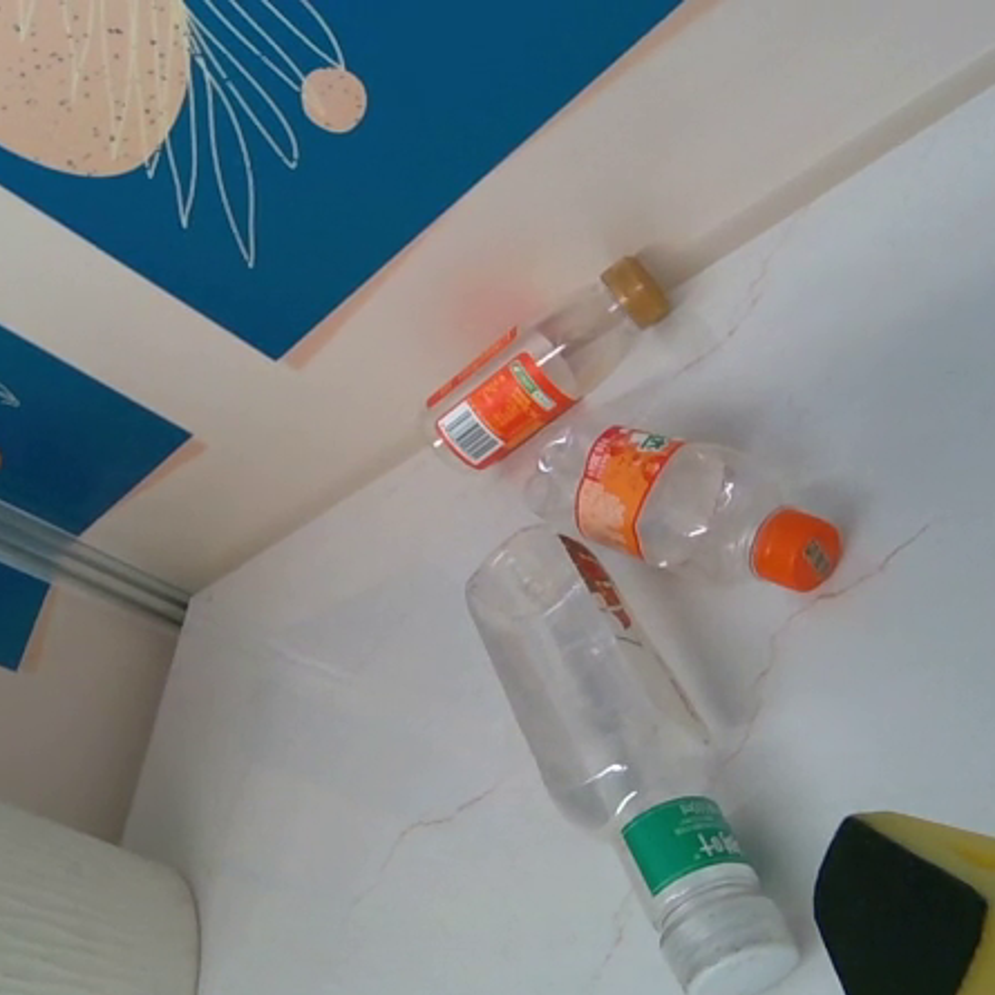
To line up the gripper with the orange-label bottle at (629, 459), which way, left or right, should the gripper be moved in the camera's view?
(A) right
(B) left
(A) right
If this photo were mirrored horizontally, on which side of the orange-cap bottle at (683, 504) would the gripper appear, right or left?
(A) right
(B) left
(A) right
